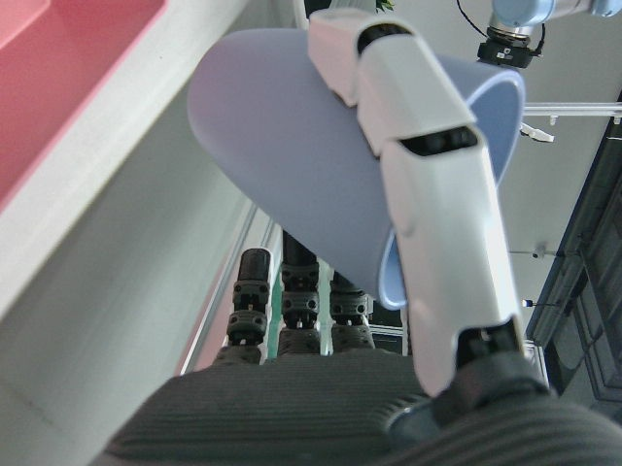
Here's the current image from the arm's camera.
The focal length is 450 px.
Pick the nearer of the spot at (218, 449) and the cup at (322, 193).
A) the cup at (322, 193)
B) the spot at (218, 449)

B) the spot at (218, 449)

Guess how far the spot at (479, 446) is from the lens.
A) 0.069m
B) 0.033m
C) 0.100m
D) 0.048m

A) 0.069m

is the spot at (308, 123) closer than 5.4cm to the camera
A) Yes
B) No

B) No

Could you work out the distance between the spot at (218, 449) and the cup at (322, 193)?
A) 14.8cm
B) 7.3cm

B) 7.3cm

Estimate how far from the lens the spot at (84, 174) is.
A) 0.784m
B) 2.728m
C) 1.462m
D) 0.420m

D) 0.420m

